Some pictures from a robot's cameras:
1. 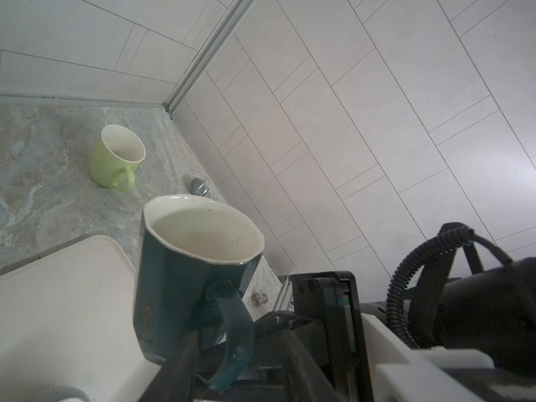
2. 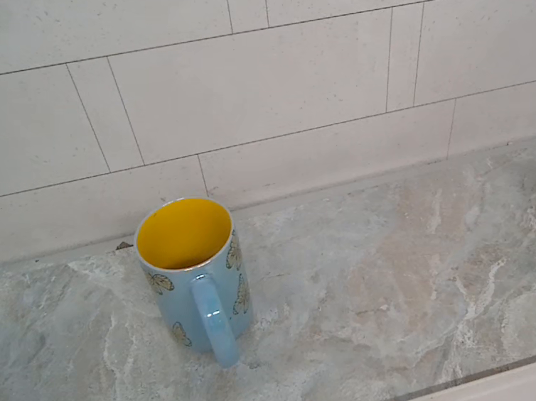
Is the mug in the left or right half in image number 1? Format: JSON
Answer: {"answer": "left"}
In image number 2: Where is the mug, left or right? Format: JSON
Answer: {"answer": "left"}
